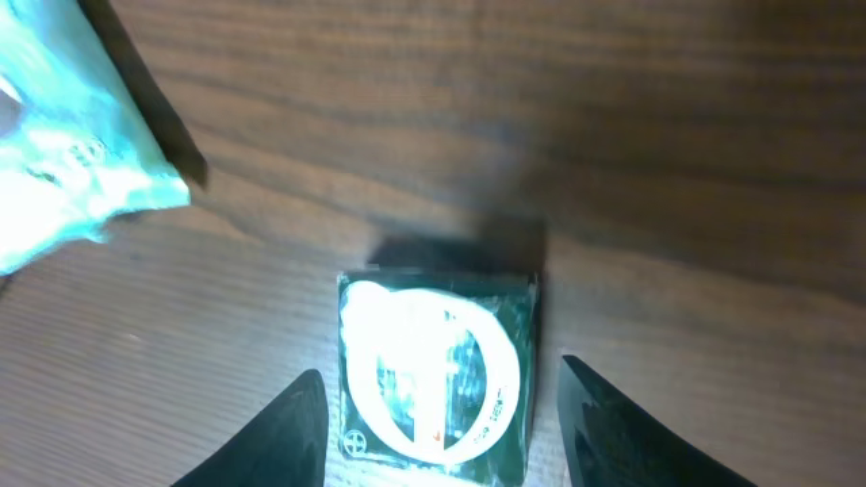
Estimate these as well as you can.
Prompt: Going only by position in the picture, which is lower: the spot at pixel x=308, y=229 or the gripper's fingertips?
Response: the gripper's fingertips

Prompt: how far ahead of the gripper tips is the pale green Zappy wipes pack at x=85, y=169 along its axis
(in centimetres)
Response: 8.0 centimetres

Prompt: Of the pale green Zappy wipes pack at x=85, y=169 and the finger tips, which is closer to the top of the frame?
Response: the pale green Zappy wipes pack at x=85, y=169

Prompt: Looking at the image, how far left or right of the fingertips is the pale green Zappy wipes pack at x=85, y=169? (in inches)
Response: 4.9 inches to the left

